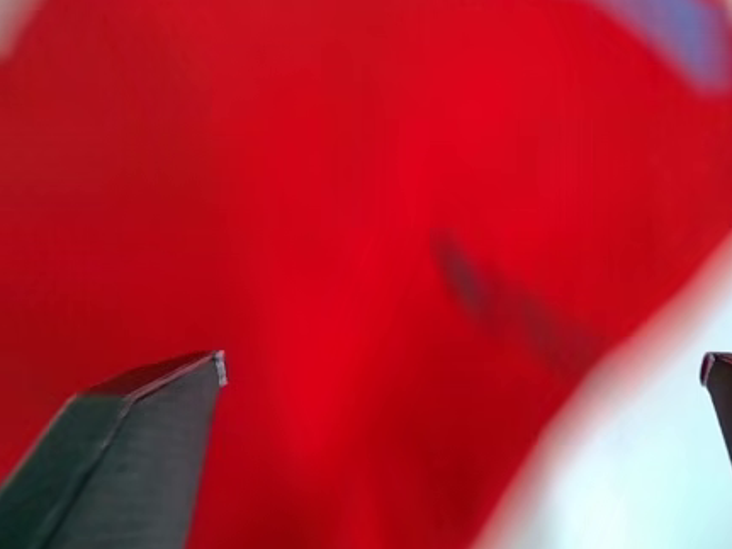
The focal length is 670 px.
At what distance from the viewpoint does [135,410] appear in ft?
0.24

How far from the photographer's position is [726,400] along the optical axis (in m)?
0.09

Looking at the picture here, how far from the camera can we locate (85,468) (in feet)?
0.21

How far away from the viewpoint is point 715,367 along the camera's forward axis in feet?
0.31

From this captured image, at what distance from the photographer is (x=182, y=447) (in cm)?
8.6

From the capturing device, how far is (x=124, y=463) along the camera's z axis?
0.07 m
